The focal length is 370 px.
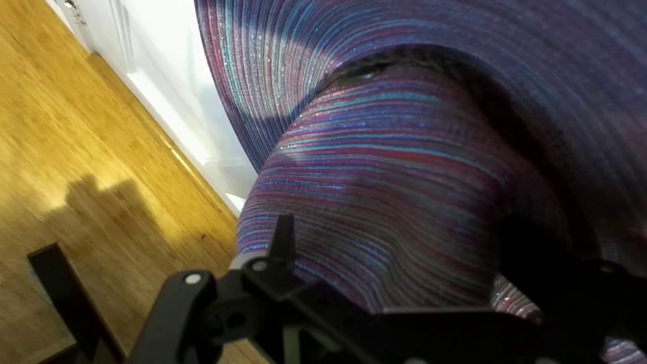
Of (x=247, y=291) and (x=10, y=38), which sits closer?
(x=247, y=291)

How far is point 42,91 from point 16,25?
0.184 m

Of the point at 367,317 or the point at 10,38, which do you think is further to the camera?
the point at 10,38

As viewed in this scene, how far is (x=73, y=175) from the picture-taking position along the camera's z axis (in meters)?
1.110

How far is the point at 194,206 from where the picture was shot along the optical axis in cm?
129.1

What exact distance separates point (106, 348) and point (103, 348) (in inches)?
0.76

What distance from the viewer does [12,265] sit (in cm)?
105.9

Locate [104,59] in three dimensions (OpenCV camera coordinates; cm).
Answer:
(-67.6, -38.2, 113.0)

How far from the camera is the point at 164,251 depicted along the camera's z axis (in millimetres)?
1253

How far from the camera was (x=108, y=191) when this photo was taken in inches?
45.56

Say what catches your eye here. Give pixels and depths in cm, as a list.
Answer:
- wooden floor (91, 137): 112.5 cm

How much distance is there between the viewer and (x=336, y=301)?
3.57 inches

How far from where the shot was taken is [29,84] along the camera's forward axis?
104.8 centimetres

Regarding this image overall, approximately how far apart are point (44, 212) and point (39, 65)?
422 mm

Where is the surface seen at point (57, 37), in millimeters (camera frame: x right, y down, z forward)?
(-777, -426, 1071)

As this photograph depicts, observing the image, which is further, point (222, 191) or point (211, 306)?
point (222, 191)

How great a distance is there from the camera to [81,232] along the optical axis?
1131 mm

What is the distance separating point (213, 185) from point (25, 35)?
66.0 centimetres
